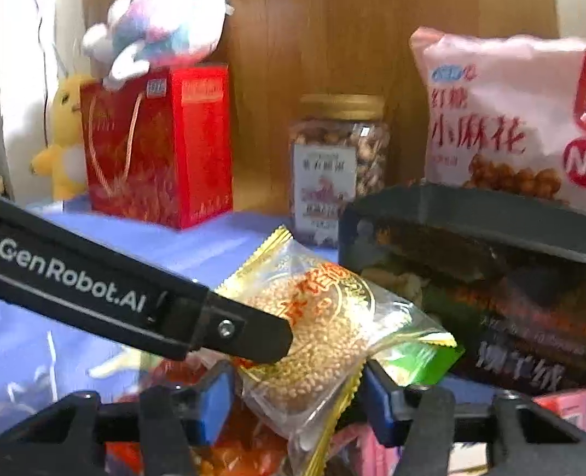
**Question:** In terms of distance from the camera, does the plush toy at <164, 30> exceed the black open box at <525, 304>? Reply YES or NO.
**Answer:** YES

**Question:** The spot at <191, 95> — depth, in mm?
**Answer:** ~447 mm

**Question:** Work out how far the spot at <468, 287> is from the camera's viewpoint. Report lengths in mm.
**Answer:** ~197 mm

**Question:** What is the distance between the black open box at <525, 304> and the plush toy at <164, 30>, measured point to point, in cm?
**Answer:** ~43.2 cm

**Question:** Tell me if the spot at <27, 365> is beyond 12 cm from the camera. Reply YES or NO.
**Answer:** YES

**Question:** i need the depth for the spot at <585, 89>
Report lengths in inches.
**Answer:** ~10.9 in

